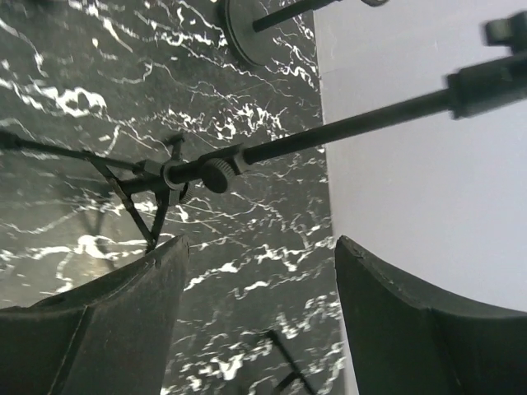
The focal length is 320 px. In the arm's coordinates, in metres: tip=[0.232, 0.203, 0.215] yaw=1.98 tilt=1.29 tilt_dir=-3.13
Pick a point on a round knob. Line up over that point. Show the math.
Round knob: at (216, 173)
Going straight down, the gripper lands at: (65, 255)
Gap right in the image ≈ 0.018 m
Gap up in the image ≈ 0.048 m
Image right, in the arm's axes = (cos(yaw), sin(yaw)) = (cos(1.98), sin(1.98)) = (-0.398, 0.917)
Image up, in the arm's axes = (-sin(yaw), cos(yaw)) = (-0.917, -0.398)
Move = gap right * image right + gap up * image up = 0.018 * (-0.398, 0.917) + 0.048 * (-0.917, -0.398) = (-0.051, -0.003) m
Target = tip + move = (0.232, 0.203) + (-0.051, -0.003) = (0.181, 0.200) m
Length of the move = sqrt((-0.051)^2 + (-0.003)^2) = 0.051 m
Lined up before the move (within 0.02 m)? 0.051 >= 0.02, so no
